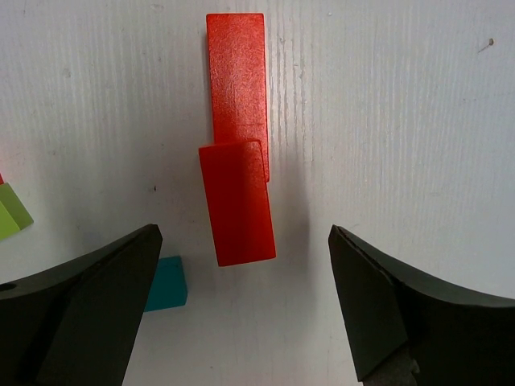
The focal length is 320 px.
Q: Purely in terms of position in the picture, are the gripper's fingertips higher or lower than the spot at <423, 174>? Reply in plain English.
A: In the picture, the gripper's fingertips appear lower than the spot at <423, 174>.
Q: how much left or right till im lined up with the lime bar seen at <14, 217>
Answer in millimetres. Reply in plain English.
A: The lateral shift required before the jaws line up with the lime bar seen at <14, 217> is 115 millimetres to the left.
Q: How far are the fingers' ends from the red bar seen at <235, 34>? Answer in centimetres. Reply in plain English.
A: The red bar seen at <235, 34> sits 8.9 centimetres from the gripper's fingertips.
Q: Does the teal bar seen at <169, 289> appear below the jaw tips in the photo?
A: Yes.
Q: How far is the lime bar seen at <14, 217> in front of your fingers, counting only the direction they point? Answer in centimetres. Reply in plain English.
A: For the fingertips to be even with the lime bar seen at <14, 217>, the arm must advance 0.8 centimetres.
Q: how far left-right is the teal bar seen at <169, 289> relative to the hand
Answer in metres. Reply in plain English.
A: The side-to-side move that centers the gripper on the teal bar seen at <169, 289> is 0.042 metres to the left.
